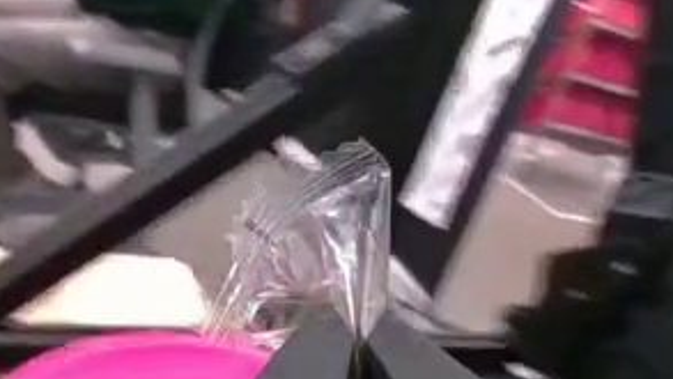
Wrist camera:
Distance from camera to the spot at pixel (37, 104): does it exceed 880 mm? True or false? True.
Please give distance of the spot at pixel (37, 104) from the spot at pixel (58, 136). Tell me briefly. I get 93 mm.
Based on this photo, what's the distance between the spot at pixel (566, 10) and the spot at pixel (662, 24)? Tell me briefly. 1931 mm or so.
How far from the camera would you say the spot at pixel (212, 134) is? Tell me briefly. Roughly 324 mm.
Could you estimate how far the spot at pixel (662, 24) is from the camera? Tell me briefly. Looks like 532 mm.
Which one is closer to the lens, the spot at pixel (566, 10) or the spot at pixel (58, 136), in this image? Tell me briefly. The spot at pixel (58, 136), I think.
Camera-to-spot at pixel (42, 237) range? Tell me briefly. Maybe 306 mm.
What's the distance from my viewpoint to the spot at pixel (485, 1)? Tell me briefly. Maybe 340 mm.
